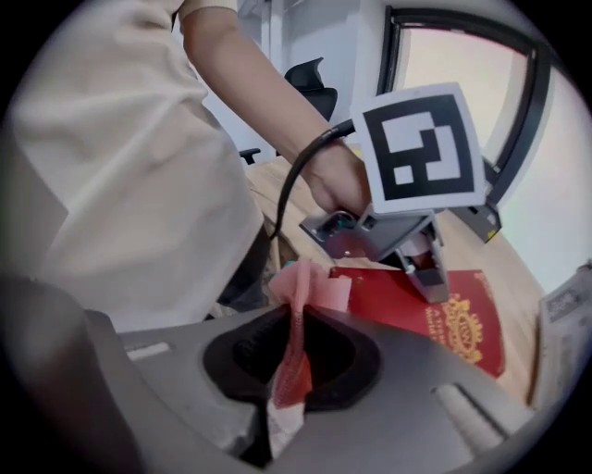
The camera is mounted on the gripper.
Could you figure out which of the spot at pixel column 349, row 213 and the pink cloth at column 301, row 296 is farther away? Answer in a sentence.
Between the spot at pixel column 349, row 213 and the pink cloth at column 301, row 296, the greater distance from the camera belongs to the spot at pixel column 349, row 213.
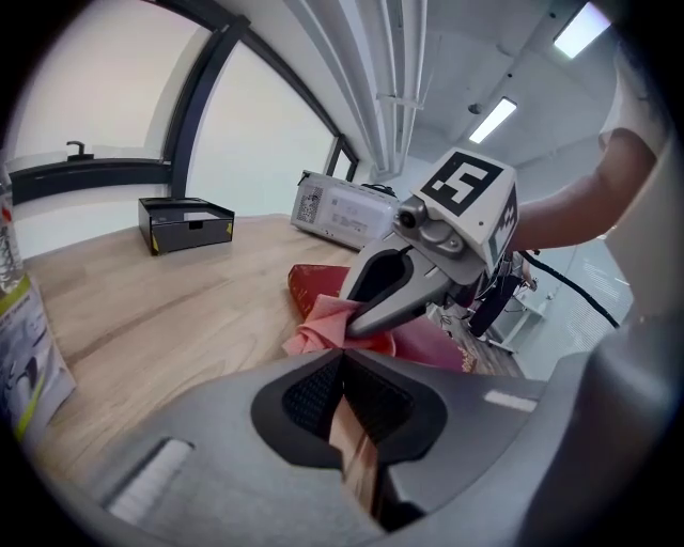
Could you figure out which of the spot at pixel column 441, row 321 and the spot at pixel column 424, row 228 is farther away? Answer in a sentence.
Between the spot at pixel column 441, row 321 and the spot at pixel column 424, row 228, the greater distance from the camera belongs to the spot at pixel column 441, row 321.
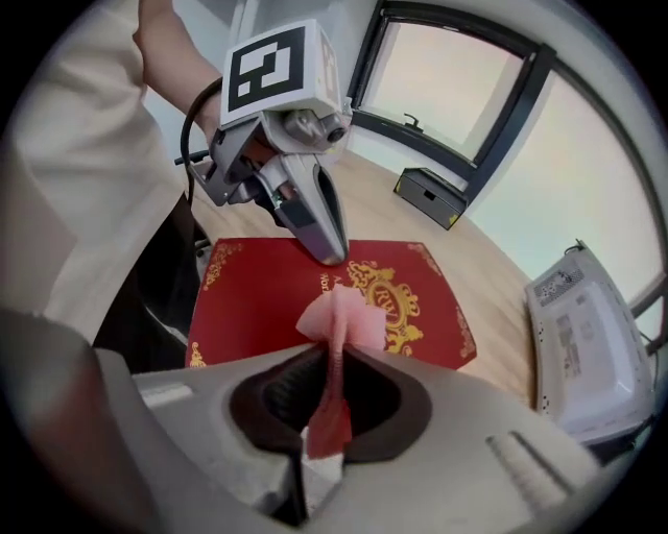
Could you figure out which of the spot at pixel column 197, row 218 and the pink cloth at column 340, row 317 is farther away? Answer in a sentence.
Between the spot at pixel column 197, row 218 and the pink cloth at column 340, row 317, the greater distance from the camera belongs to the spot at pixel column 197, row 218.
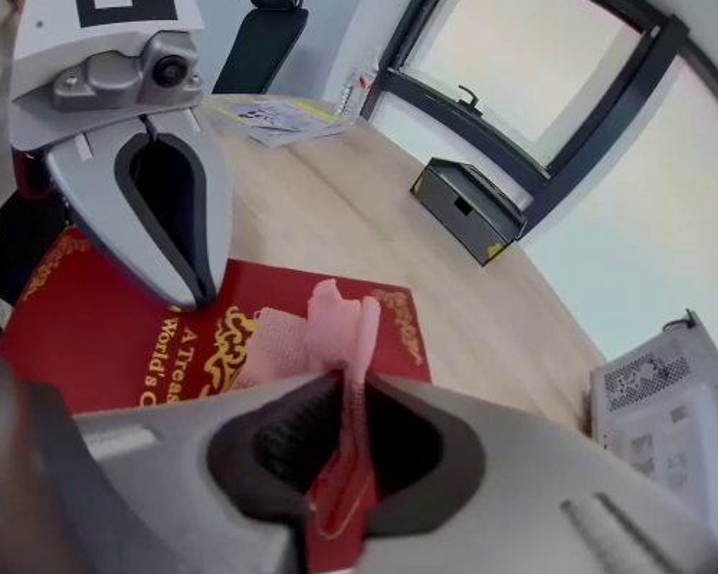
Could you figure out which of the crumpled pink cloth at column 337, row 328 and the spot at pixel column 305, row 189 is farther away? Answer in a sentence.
Between the crumpled pink cloth at column 337, row 328 and the spot at pixel column 305, row 189, the greater distance from the camera belongs to the spot at pixel column 305, row 189.
